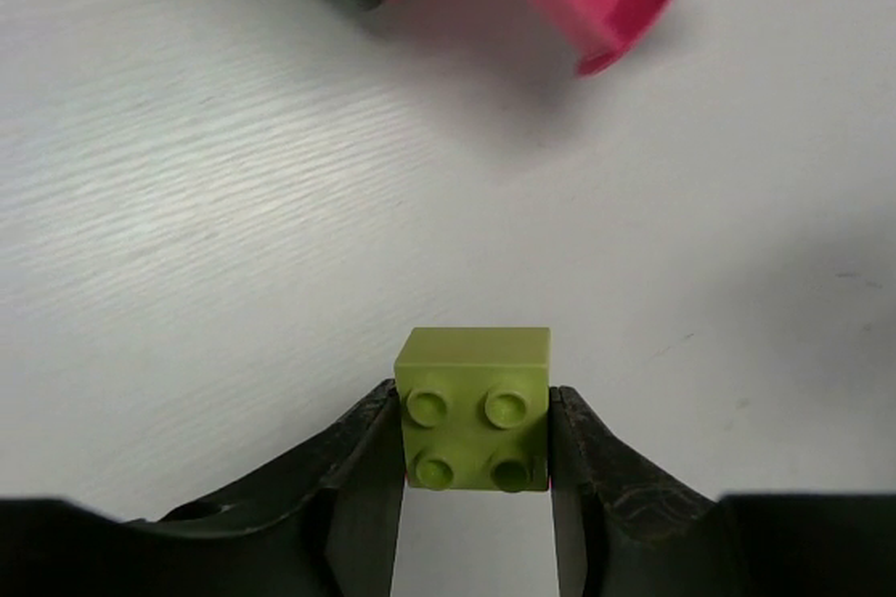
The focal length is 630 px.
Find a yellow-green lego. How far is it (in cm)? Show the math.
Pixel: (472, 385)
Edge pixels: (472, 328), (472, 488)
Span in the image = 488 - 328 = 160 px
Real span: about 3.5 cm
Depth = focal length * real span / span in the image = 630 * 3.5 / 160 = 13.8 cm
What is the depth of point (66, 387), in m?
0.24
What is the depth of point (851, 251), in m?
0.37
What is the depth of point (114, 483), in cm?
24.7
